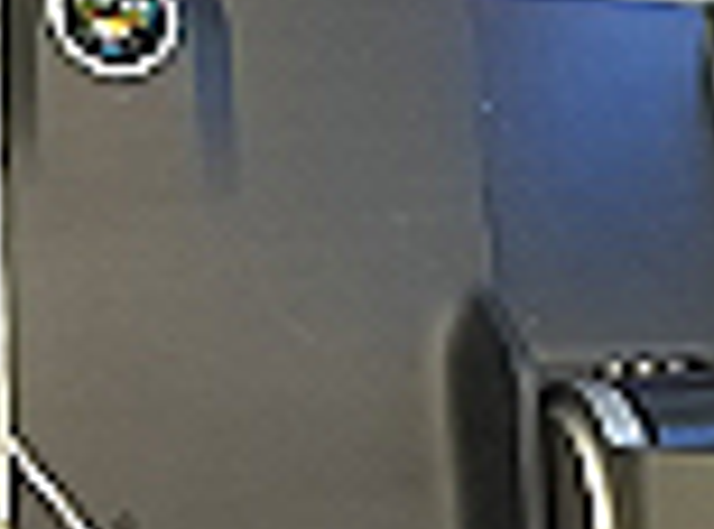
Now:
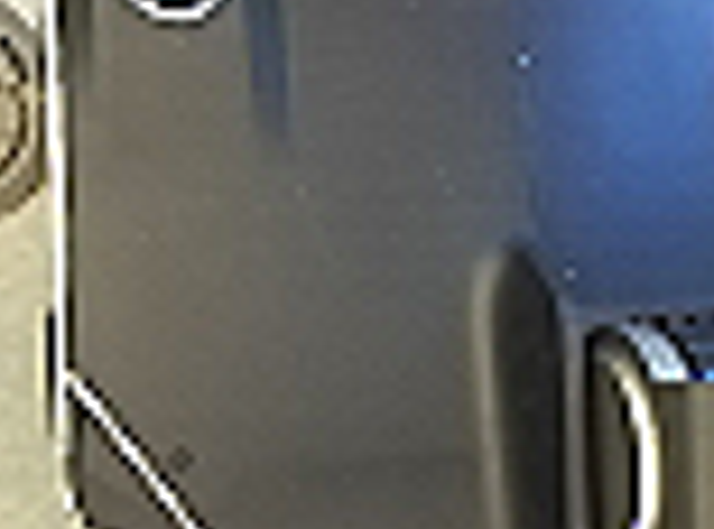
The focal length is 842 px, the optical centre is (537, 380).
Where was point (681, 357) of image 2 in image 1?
[635, 414]
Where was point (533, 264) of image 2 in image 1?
[489, 315]
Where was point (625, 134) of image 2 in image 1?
[590, 179]
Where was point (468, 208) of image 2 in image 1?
[423, 261]
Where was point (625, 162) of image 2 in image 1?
[590, 207]
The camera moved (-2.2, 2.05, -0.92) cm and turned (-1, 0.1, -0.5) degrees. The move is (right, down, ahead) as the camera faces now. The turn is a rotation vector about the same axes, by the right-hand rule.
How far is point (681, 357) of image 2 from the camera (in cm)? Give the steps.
In image 1: (635, 414)
Lens distortion: small
Corrected for the turn = (635, 414) rotated by (1, -0.1, 0.5) degrees = (633, 400)
Shift in x = 633 - 681 = -48 px
Pixels from centre = 633 - 537 = 96 px
Depth = (focal length * move right - pixels from centre * move ahead) / shift = (842 * (-2.2) - 96 * (-0.92)) / (-48) = (-1852.4 - (-88.32)) / (-48) = -1764.08 / (-48) = 36.8 cm
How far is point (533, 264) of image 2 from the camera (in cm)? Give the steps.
In image 1: (489, 315)
Lens distortion: small
Corrected for the turn = (489, 315) rotated by (1, -0.1, 0.5) degrees = (488, 300)
Shift in x = 488 - 533 = -45 px
Pixels from centre = 488 - 537 = -49 px
Depth = (focal length * move right - pixels from centre * move ahead) / shift = (842 * (-2.2) - (-49) * (-0.92)) / (-45) = (-1852.4 - 45.08) / (-45) = -1897.48 / (-45) = 42.2 cm
